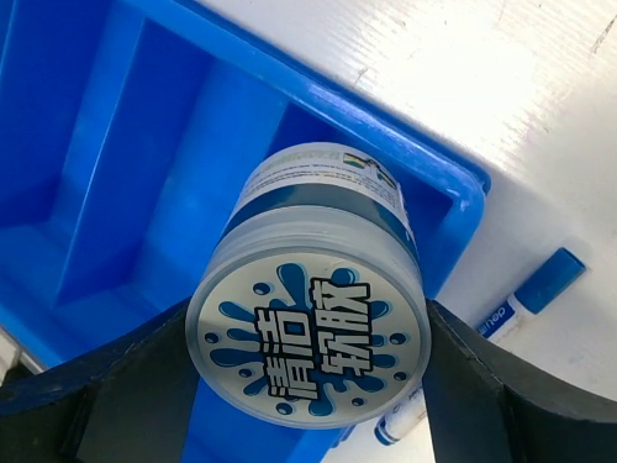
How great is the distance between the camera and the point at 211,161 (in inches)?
11.52

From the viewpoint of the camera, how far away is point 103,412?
83 millimetres

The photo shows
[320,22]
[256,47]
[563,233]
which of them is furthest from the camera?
[320,22]

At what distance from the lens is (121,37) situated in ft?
1.002

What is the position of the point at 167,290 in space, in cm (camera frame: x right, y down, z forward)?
(-9.3, 3.9, 32.4)

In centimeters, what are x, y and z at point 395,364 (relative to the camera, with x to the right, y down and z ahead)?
(2.2, 3.4, 12.1)

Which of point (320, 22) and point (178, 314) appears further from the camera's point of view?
point (320, 22)

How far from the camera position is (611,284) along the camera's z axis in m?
0.215

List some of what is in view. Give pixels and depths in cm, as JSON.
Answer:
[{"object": "round blue-and-white tape roll", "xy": [309, 326], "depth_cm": 11.8}]

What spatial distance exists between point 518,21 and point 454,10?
0.098ft

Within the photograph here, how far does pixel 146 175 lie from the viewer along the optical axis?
0.959 ft

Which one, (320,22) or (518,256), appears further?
(320,22)

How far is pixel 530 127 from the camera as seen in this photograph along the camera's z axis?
0.724 feet

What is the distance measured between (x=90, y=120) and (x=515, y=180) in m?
0.266

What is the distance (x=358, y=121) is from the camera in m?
0.170

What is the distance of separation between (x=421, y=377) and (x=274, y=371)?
3.8 cm

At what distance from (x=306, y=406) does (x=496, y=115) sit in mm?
166

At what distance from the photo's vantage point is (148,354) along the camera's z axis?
0.339 ft
